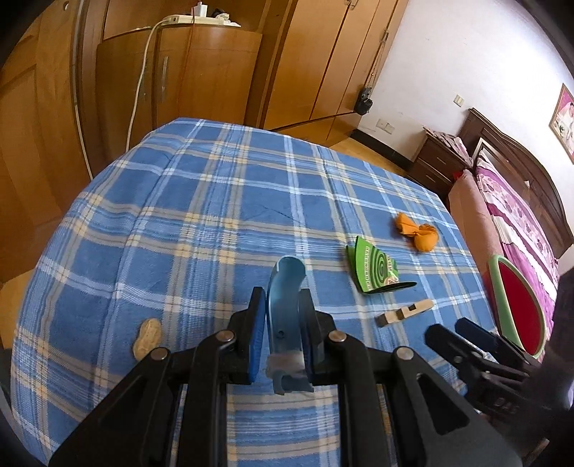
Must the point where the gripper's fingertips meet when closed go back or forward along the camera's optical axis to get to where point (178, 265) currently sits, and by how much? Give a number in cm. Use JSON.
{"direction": "forward", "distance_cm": 2.9}

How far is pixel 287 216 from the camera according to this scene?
227 millimetres

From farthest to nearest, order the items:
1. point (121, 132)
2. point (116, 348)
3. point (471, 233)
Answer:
point (471, 233) > point (121, 132) > point (116, 348)

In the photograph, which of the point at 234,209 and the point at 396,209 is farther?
the point at 396,209

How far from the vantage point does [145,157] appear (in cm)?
22.5

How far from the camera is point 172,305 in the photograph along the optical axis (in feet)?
0.453

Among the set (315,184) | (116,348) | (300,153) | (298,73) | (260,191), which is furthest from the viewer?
(298,73)

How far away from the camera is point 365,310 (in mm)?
176

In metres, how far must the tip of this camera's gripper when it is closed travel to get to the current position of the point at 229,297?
0.048

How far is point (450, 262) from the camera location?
0.259m

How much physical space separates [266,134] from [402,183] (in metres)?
0.272

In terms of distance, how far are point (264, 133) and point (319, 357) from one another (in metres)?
0.354

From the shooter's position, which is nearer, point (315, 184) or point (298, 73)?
point (315, 184)

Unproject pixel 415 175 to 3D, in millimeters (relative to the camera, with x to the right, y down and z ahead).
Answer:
(1124, -530, 1595)

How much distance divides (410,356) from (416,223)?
0.948ft

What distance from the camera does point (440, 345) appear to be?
0.115 m

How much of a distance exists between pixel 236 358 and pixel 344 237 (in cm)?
18.5

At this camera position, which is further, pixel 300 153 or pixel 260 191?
pixel 300 153

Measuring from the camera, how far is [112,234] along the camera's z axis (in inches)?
6.08

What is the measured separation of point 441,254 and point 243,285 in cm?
28.0

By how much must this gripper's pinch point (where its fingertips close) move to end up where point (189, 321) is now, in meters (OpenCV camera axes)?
(-0.065, 0.023, 0.005)

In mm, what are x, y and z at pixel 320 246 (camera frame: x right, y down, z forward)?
(36, 9, 212)

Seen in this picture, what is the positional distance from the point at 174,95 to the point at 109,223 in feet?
1.880

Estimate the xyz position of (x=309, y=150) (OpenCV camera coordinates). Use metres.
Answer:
(0.042, -0.144, 0.343)

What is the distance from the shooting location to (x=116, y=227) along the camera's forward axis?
0.523 feet

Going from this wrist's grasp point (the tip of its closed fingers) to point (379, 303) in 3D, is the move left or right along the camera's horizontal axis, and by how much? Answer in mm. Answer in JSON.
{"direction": "right", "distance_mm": 89}

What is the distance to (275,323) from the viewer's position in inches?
4.38
